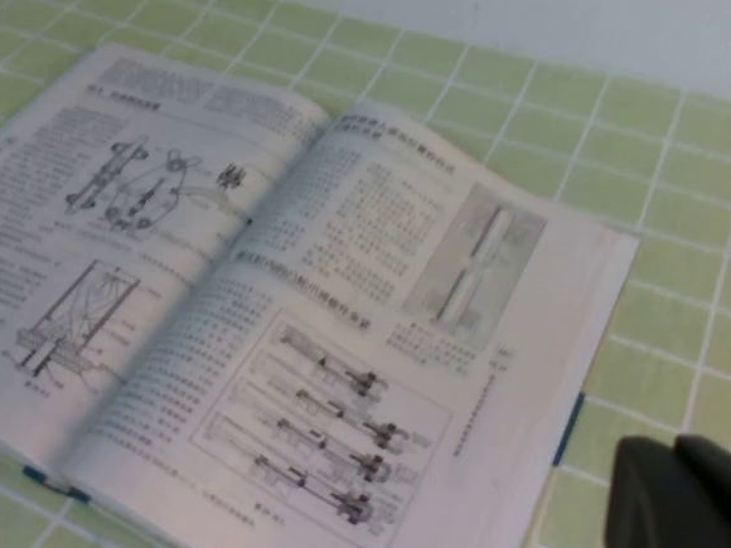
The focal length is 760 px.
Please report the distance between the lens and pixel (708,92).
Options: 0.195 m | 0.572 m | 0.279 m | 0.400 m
0.572 m
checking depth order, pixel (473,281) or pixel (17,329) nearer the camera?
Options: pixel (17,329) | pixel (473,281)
pixel (17,329)
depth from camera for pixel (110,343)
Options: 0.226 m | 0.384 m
0.384 m
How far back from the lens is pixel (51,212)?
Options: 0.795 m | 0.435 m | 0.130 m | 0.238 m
0.435 m
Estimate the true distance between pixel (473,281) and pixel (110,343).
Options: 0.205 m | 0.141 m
0.205 m
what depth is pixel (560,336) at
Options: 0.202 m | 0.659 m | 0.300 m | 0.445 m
0.445 m
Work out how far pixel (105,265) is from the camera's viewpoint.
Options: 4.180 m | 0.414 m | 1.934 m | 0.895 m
0.414 m
